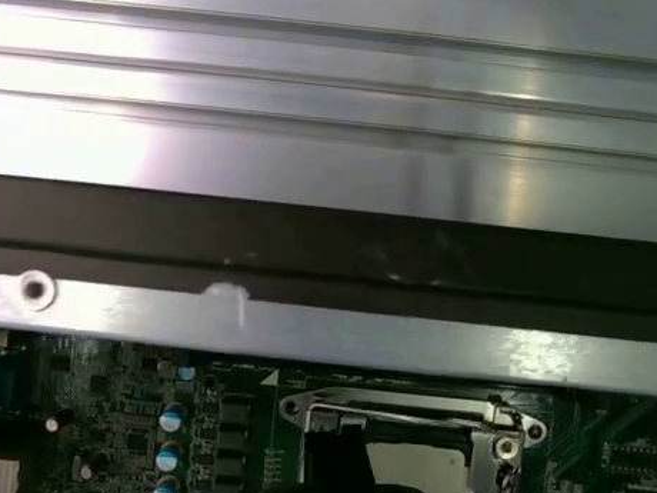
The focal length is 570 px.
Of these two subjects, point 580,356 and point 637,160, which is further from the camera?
point 637,160

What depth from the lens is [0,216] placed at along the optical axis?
0.064m

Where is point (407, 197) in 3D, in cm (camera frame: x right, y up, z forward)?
(3.4, 2.1, 24.8)

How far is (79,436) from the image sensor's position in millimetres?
214

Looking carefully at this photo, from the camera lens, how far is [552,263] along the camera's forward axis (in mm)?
68

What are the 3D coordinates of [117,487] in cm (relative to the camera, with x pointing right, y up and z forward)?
(-8.1, -9.3, 21.6)

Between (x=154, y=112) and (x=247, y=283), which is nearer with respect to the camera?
(x=247, y=283)

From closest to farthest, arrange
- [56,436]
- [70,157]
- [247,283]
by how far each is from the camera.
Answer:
[247,283]
[56,436]
[70,157]

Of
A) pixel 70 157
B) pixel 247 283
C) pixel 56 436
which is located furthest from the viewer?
pixel 70 157

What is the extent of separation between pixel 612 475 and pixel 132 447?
186 millimetres

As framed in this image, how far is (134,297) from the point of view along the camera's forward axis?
0.067 m

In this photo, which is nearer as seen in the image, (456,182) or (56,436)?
(56,436)

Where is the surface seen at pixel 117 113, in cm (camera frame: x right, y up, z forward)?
(-9.1, 5.7, 23.8)

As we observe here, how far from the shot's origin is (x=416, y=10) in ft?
0.785

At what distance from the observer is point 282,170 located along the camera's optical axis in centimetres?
24.4

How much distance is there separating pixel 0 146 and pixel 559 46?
24.3cm

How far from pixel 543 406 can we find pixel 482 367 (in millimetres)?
173

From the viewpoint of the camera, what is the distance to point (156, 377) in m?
0.215

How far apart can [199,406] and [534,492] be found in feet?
0.439

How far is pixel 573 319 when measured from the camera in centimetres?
6.9

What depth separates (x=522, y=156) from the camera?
0.817 ft

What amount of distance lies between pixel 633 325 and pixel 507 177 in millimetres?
189
